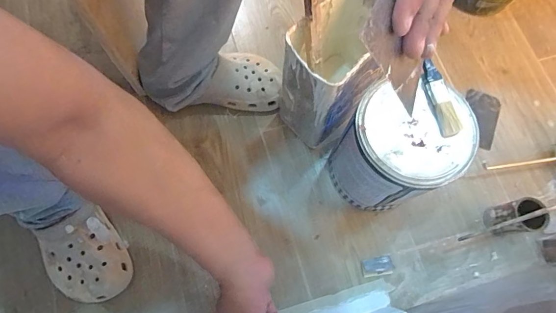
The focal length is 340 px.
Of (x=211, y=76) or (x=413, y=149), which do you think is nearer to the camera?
(x=413, y=149)

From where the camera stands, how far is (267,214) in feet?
2.030

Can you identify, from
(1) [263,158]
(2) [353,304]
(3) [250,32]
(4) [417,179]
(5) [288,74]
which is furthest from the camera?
(3) [250,32]

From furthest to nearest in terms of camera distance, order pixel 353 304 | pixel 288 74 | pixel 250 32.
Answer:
pixel 250 32, pixel 353 304, pixel 288 74

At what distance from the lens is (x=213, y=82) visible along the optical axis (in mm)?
608

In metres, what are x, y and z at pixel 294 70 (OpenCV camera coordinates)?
(0.023, -0.117, 0.467)

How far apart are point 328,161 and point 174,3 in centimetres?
36.6

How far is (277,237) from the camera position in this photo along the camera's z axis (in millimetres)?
607

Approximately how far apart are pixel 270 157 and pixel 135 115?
1.166 ft

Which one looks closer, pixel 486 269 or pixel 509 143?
pixel 486 269

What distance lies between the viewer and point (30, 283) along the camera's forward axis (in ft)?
1.878

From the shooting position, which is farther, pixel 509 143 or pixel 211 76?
pixel 509 143

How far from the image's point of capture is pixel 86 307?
22.08 inches

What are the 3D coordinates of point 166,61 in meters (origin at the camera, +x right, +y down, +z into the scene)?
(-0.184, -0.157, 0.562)

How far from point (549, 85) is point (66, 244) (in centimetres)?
95.4

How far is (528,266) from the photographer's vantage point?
601mm

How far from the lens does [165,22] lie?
0.506 m

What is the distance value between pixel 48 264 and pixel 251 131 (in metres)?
0.400

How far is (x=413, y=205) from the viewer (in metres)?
0.630

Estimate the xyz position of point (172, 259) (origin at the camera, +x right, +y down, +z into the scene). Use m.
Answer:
(-0.180, 0.177, 0.585)

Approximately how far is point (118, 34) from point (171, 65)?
3.77 inches

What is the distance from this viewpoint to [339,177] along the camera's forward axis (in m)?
0.581

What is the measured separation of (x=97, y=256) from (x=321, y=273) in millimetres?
364
